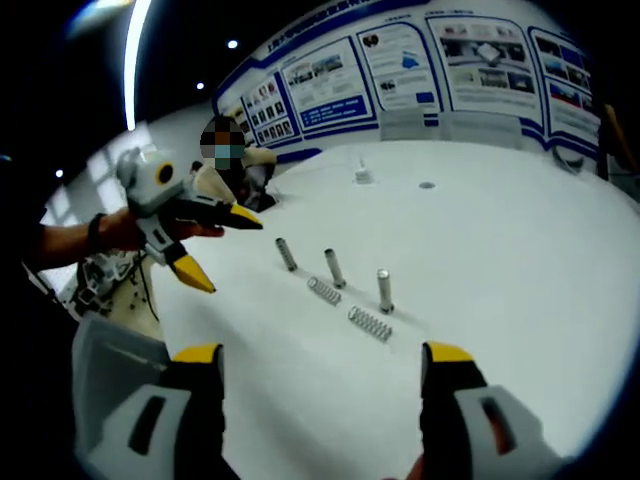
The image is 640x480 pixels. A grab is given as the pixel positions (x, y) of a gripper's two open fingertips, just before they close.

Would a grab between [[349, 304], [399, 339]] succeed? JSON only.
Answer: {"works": true}

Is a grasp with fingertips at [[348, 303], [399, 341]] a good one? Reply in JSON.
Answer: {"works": true}

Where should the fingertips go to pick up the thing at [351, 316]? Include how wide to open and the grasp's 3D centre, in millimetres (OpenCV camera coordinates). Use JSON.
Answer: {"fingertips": [[345, 306], [401, 339]], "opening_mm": 79, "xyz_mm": [52, 80, 213]}

